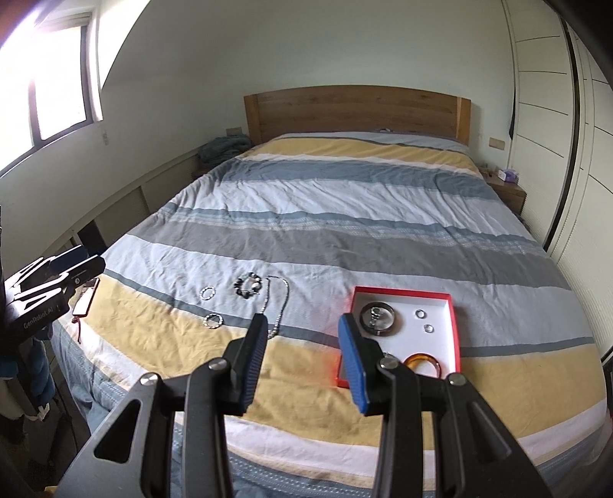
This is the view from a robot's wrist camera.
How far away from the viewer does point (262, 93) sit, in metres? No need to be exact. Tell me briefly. From the viewpoint of this photo, point (262, 93) is 1.60 m away.
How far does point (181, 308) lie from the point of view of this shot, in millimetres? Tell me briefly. In camera coordinates, point (181, 308) has a depth of 493 mm.
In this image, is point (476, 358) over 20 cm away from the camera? Yes
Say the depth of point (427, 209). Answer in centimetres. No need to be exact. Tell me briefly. Measured from the camera, point (427, 209) is 76 cm away.
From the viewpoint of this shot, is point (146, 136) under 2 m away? Yes
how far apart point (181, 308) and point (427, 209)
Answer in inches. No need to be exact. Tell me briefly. The distance of point (181, 308) from point (427, 209) is about 33 in.
